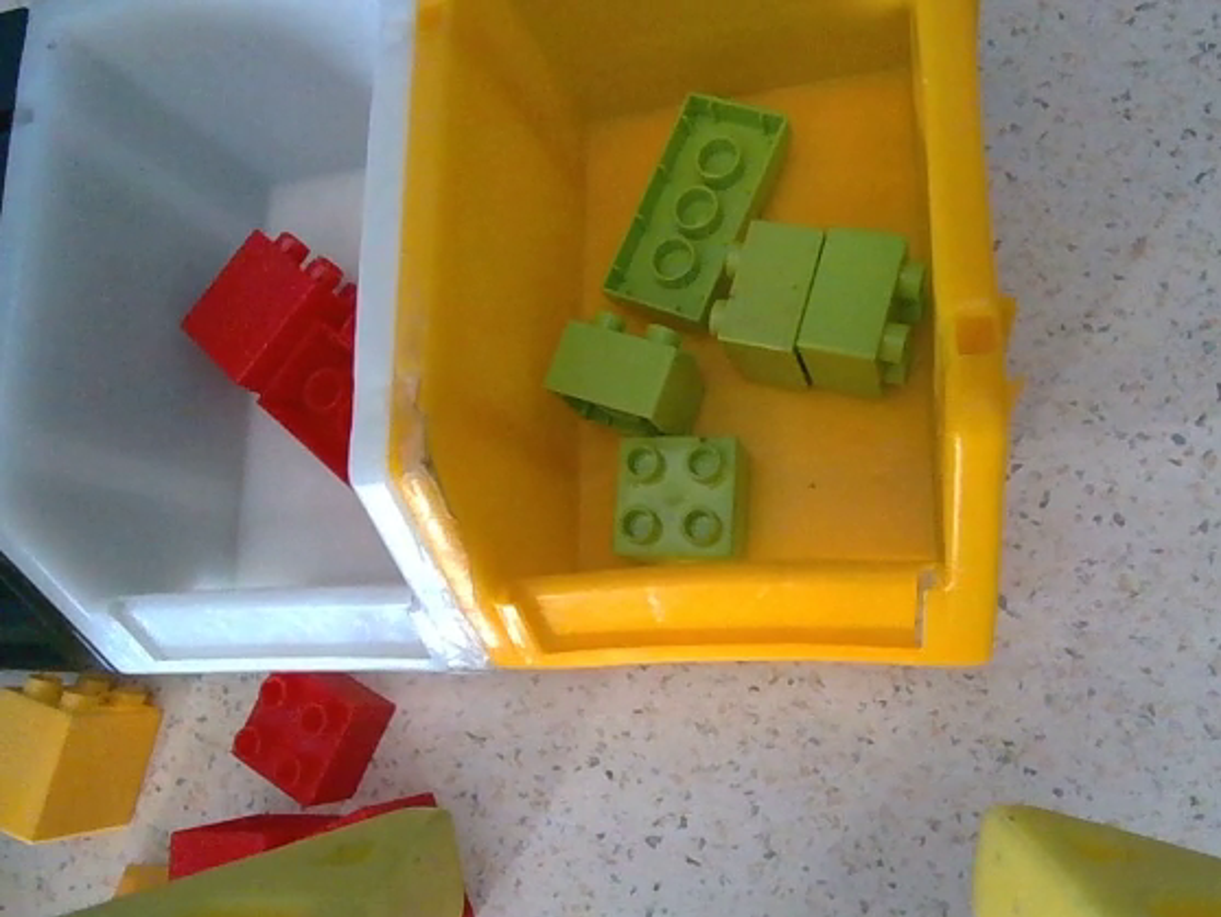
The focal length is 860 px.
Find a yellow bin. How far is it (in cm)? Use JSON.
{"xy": [548, 99], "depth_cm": 23.8}
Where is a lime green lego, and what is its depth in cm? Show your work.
Location: (683, 486)
Edge pixels: (618, 498), (747, 498)
Span in the image = 747 - 618 = 129 px
Real span: about 3.3 cm
Depth = focal length * real span / span in the image = 860 * 3.3 / 129 = 22.0 cm
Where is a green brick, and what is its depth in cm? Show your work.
Location: (640, 384)
Edge pixels: (559, 347), (701, 400)
Span in the image = sqrt((701 - 559)^2 + (400 - 347)^2) = 152 px
Real span: about 4.0 cm
Depth = focal length * real span / span in the image = 860 * 4.0 / 152 = 22.6 cm
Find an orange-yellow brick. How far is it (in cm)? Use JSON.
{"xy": [75, 743], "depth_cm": 25.2}
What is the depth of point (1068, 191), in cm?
22.7
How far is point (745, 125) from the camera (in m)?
0.24
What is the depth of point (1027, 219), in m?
0.23
